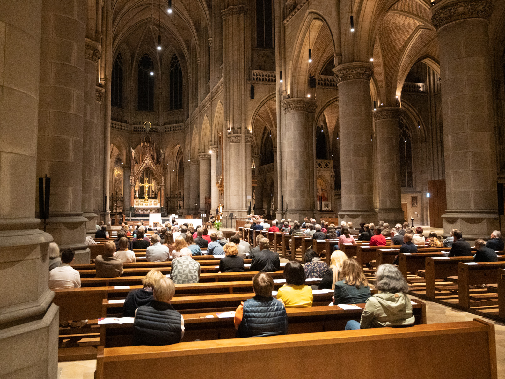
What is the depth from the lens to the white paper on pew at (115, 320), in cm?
364.1
